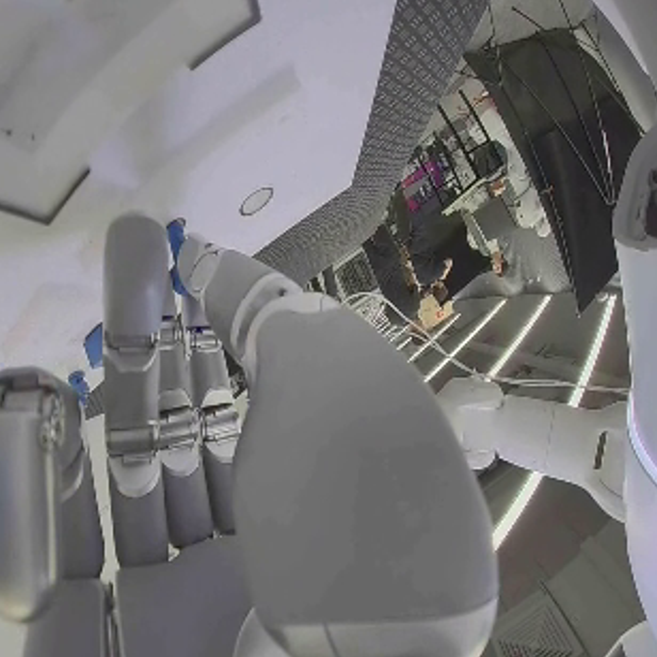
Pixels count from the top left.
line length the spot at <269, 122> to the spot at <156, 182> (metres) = 0.053
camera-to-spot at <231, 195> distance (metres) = 0.140
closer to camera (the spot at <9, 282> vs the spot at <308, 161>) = spot at <9, 282>
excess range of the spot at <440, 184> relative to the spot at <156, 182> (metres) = 2.512
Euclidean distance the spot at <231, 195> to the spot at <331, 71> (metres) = 0.071
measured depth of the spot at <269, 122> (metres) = 0.112
